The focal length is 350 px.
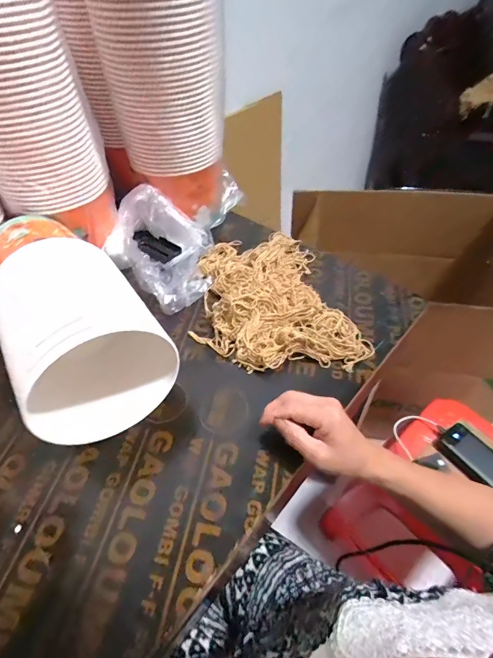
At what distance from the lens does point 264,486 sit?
38.6 centimetres

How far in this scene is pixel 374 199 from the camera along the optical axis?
105.3 centimetres

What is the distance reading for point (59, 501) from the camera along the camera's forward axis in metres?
0.381

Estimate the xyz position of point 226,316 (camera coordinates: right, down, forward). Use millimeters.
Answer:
(-29, -18, 517)

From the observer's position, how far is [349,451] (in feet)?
1.194

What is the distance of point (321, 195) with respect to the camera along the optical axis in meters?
1.104

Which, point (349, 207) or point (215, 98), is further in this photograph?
point (349, 207)

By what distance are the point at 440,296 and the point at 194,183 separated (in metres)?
1.124

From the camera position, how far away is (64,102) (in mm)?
508

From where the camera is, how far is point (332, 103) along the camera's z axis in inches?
43.17

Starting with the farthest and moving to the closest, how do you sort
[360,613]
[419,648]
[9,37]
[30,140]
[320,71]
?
[320,71] > [30,140] > [9,37] > [360,613] > [419,648]

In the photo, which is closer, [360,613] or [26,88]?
[360,613]

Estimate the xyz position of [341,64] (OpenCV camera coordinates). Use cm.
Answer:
(25.7, -71.8, 93.8)

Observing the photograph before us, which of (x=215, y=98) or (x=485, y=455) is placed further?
(x=485, y=455)

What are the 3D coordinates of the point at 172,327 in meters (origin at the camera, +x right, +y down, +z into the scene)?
(-0.123, -0.002, 0.573)

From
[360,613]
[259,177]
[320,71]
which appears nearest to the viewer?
[360,613]

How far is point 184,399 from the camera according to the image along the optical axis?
0.463 metres

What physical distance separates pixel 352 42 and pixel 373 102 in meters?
0.215

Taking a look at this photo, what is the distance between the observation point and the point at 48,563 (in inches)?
13.81

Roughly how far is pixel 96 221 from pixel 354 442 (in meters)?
0.531

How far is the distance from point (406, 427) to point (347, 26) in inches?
35.11

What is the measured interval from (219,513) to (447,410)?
0.637m

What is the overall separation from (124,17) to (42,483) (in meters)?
0.613
